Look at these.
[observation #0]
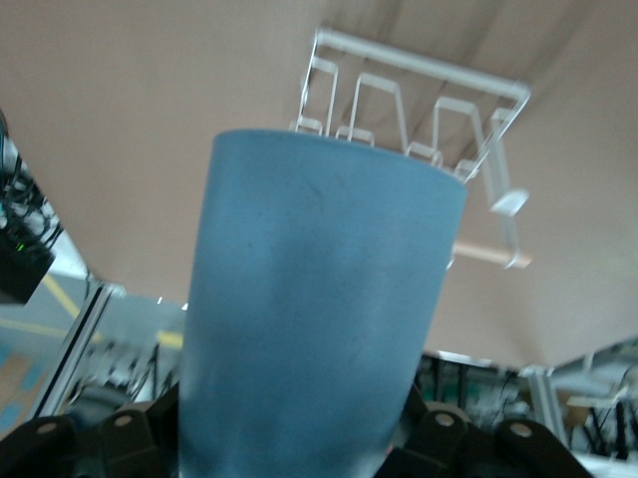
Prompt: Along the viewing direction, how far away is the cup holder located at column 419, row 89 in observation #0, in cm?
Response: roughly 41.3 cm

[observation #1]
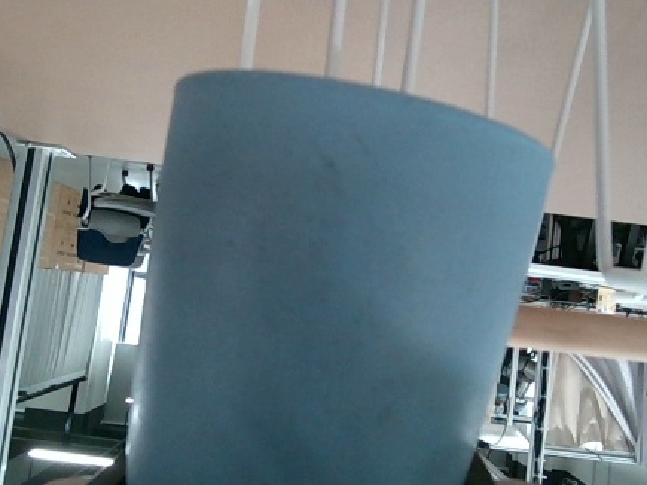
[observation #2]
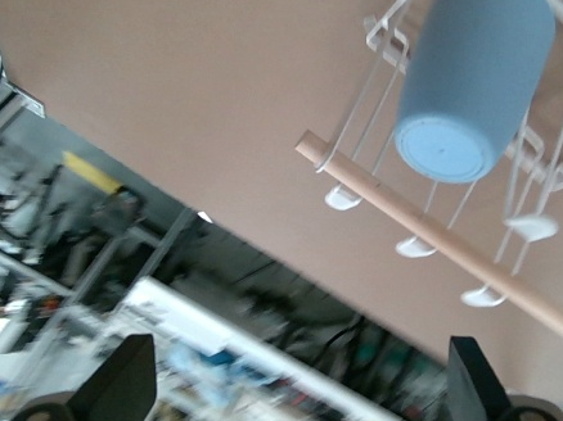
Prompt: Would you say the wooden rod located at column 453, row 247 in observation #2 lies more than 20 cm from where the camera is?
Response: yes

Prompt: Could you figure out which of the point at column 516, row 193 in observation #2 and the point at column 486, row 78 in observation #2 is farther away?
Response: the point at column 516, row 193 in observation #2

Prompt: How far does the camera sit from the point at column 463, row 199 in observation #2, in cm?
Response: roughly 53.8 cm

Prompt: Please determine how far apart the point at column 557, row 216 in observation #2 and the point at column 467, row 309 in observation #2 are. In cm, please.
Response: roughly 33.5 cm

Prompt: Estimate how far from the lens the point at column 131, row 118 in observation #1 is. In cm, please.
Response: roughly 64.1 cm

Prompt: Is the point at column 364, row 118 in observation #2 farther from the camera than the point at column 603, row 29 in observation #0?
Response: yes

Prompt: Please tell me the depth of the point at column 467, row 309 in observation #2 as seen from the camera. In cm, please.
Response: roughly 79.4 cm

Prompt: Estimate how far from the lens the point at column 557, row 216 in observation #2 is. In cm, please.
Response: roughly 49.7 cm

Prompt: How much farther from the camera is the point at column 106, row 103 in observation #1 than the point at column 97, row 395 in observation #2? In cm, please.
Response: 47.0 cm

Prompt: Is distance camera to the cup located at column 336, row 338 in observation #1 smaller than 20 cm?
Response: yes

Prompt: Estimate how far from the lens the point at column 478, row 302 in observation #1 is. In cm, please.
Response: roughly 10.3 cm

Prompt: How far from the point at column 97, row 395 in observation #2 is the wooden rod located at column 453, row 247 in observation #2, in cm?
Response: roughly 22.7 cm

